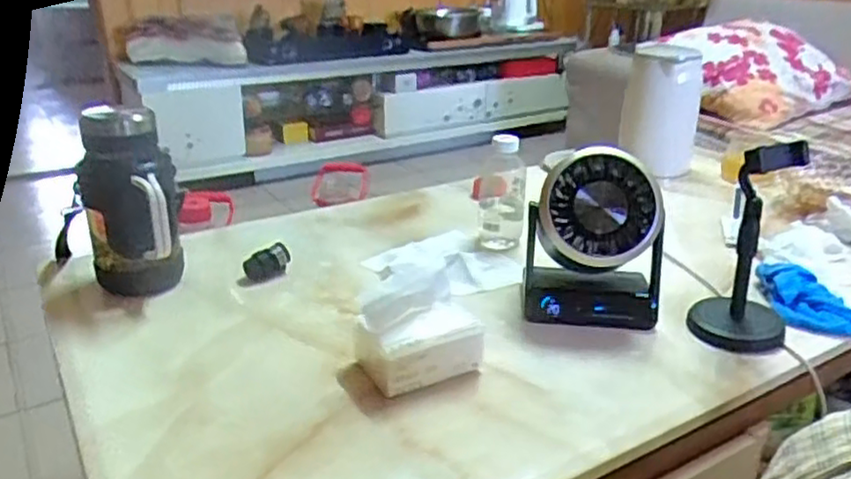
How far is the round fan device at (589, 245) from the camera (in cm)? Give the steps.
Edges: (592, 146), (592, 326)
Real size ≈ 22.2 cm
Size in the image = 326 − 146 = 180 px
Focal length ≈ 690 px
Distance from the camera = focal length × real size ÷ size in the image = 690 × 22.2 ÷ 180 = 85.1 cm
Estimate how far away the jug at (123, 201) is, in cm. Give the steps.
Edges: (125, 106), (132, 297)
Real size ≈ 23.7 cm
Size in the image = √((132 − 125)² + (297 − 106)²) = 191 px
Distance from the camera = focal length × real size ÷ size in the image = 690 × 23.7 ÷ 191 = 85.6 cm
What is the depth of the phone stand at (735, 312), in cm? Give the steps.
Edges: (760, 146), (732, 352)
Real size ≈ 24.5 cm
Size in the image = √((760 − 732)² + (352 − 146)²) = 208 px
Distance from the camera = focal length × real size ÷ size in the image = 690 × 24.5 ÷ 208 = 81.3 cm
